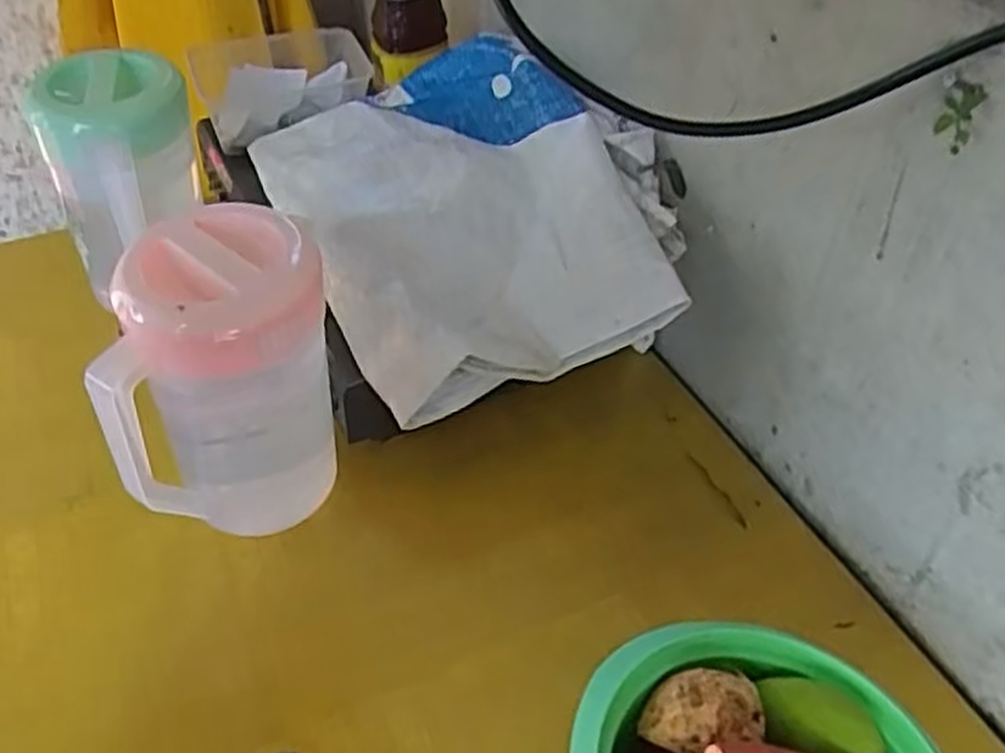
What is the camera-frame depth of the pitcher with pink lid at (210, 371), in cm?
61.3
